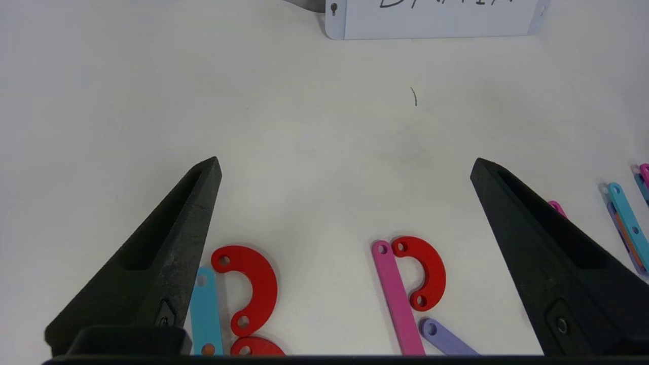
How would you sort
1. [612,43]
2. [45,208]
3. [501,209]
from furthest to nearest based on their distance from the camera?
[612,43] > [45,208] > [501,209]

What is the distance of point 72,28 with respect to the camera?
1.061 feet

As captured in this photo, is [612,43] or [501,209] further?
[612,43]

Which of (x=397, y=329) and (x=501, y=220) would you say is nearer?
(x=501, y=220)

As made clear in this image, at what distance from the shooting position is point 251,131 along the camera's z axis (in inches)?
12.73

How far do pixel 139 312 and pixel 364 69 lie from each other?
372mm

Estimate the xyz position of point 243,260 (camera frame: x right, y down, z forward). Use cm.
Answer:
(-6.4, 6.6, 26.9)

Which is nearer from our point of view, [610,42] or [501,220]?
[501,220]

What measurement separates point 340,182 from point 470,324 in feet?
0.590

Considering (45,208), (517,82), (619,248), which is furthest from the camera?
(517,82)

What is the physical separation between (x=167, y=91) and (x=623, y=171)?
1.839 feet

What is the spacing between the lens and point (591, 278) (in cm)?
7.2

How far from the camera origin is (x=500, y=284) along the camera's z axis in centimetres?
32.5

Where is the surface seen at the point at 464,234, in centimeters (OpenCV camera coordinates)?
(14.7, 5.6, 33.5)

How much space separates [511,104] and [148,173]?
1.417 feet

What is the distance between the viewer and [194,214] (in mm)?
94

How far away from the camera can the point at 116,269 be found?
72mm

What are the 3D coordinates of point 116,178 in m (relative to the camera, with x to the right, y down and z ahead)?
(-0.175, -0.001, 0.278)

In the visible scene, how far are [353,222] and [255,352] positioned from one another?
0.138m

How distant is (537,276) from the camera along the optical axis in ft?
0.282

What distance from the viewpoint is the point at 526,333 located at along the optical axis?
0.311 m

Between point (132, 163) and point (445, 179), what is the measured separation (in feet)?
1.015

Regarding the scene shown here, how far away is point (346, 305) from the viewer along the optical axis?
0.282 metres
